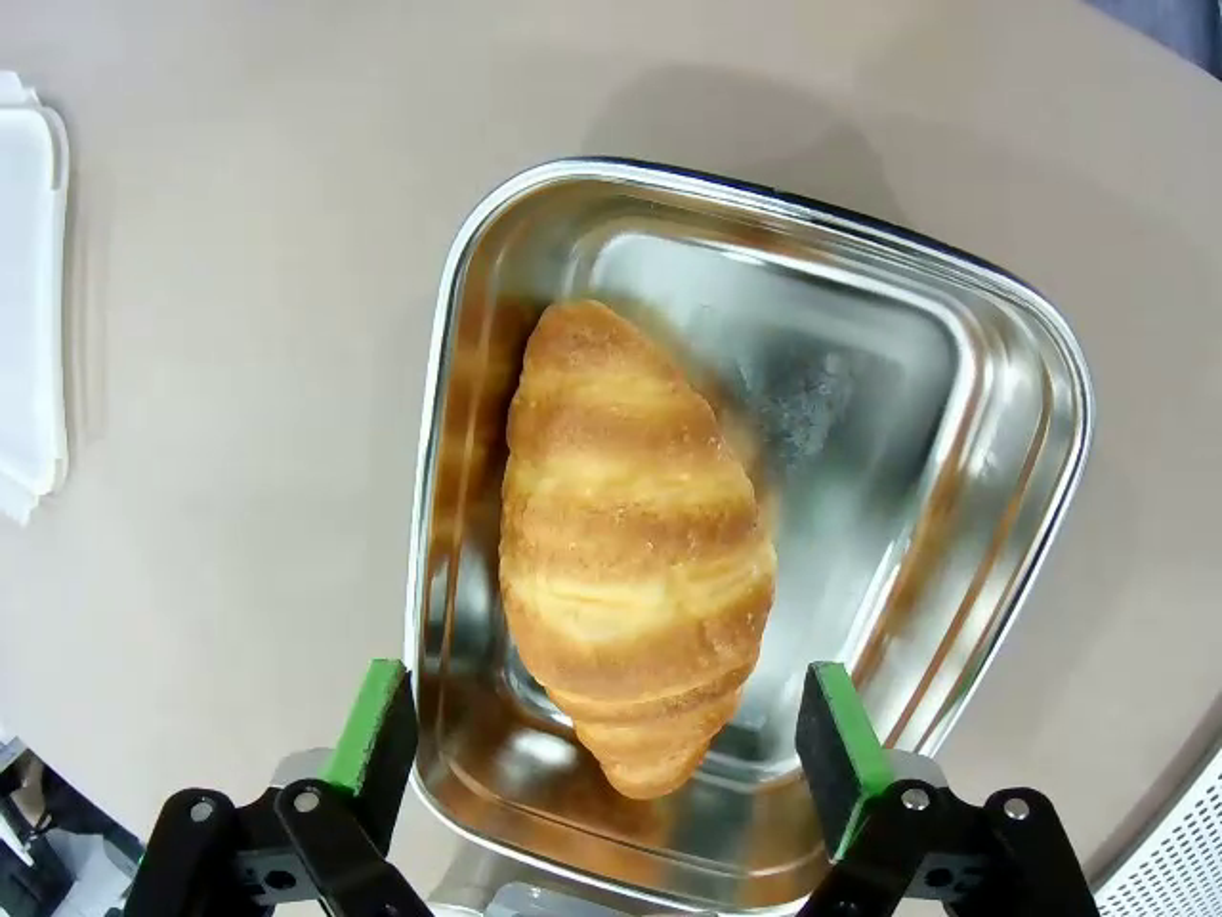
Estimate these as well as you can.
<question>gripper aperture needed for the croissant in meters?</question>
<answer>0.065</answer>
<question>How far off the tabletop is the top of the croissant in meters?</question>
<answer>0.050</answer>
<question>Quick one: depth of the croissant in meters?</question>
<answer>0.147</answer>
